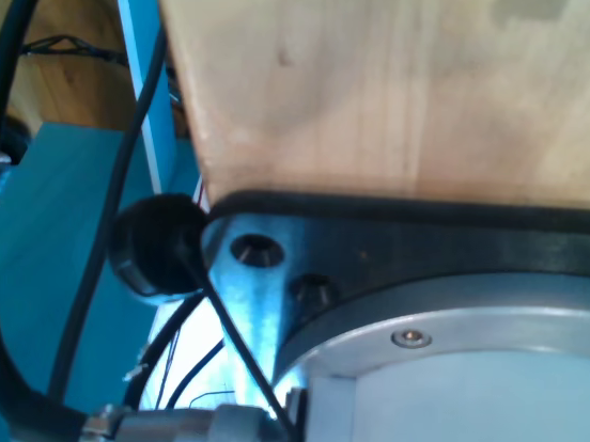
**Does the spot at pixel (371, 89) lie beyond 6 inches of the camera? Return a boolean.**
False

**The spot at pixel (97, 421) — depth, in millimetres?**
154 millimetres.

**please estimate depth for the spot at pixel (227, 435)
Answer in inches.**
6.0 inches.

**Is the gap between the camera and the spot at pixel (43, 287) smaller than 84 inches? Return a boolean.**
True

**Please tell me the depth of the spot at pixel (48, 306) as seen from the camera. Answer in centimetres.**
106.7 centimetres.

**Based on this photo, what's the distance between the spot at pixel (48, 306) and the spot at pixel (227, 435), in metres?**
0.997 metres.

